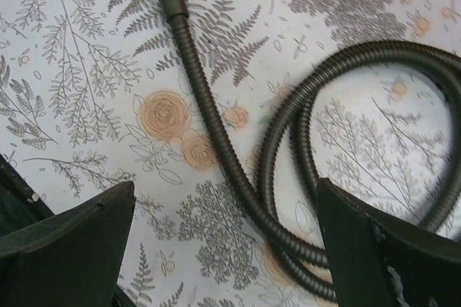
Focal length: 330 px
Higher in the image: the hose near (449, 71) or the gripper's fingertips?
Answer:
The hose near (449, 71)
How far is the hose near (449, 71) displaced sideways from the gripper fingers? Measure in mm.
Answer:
Right by 174 mm
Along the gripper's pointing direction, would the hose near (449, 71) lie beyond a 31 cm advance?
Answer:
No
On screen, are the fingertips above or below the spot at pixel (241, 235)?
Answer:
Above
